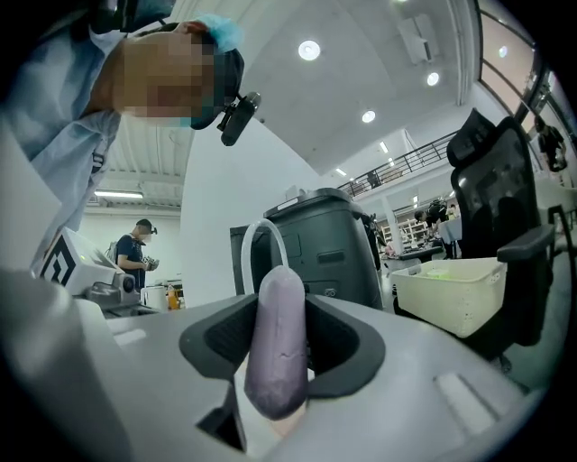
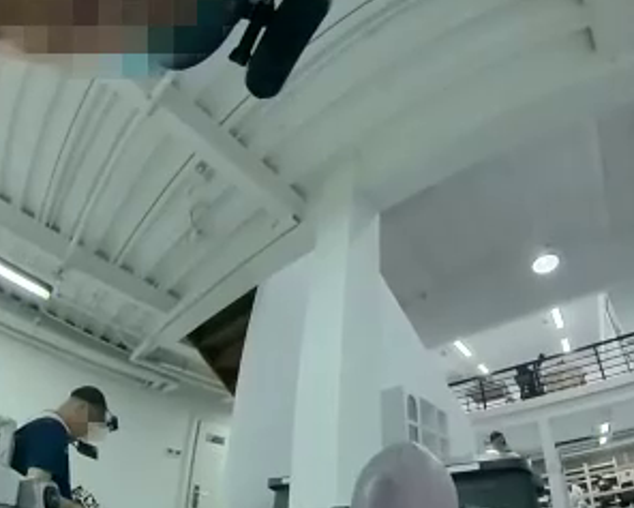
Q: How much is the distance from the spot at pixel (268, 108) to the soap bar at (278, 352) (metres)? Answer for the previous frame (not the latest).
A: around 5.28 m
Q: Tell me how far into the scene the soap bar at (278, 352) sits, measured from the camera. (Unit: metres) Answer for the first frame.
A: around 0.07 m
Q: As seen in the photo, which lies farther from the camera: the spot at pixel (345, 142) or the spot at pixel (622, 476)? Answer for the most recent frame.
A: the spot at pixel (622, 476)
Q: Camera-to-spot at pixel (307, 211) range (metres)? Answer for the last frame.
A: around 1.99 m
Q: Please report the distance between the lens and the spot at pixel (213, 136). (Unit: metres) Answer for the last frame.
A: around 1.75 m
